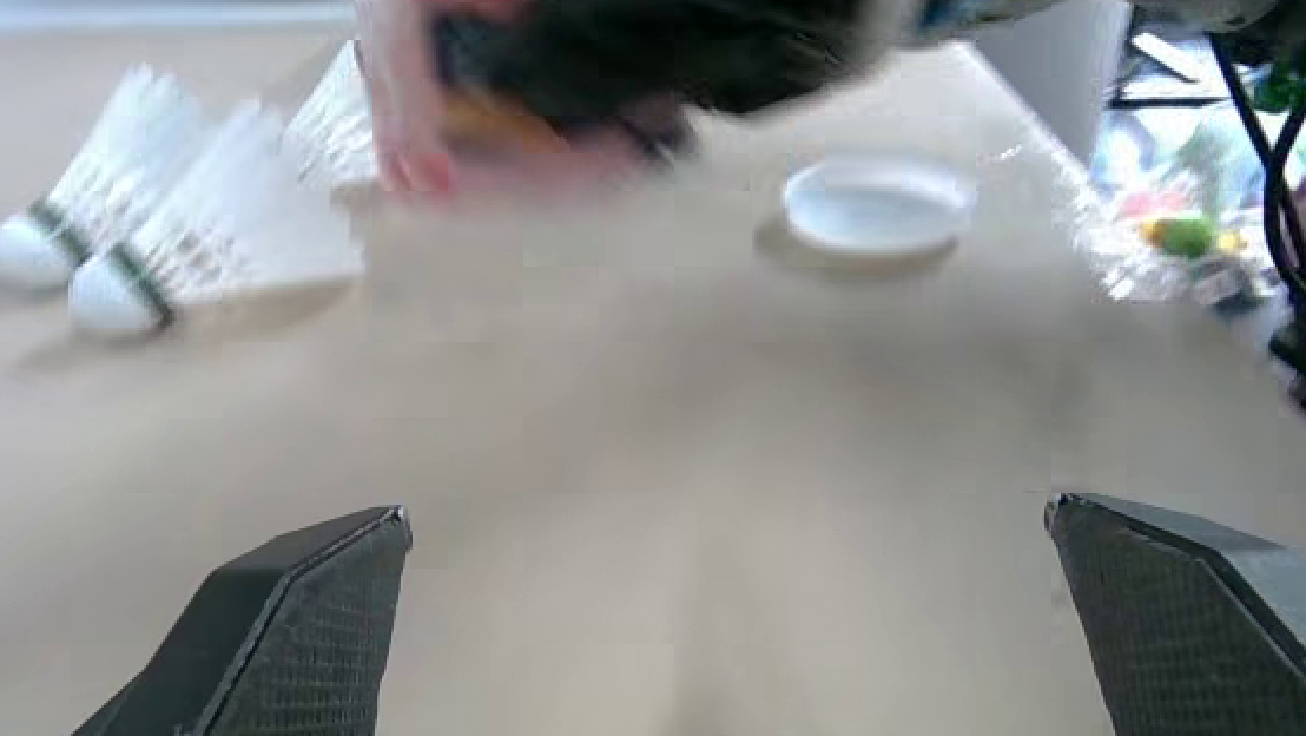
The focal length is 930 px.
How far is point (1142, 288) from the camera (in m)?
0.298
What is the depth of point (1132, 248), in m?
0.325
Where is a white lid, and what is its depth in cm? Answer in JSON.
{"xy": [875, 201], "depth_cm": 35.5}
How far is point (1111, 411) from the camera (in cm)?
23.7
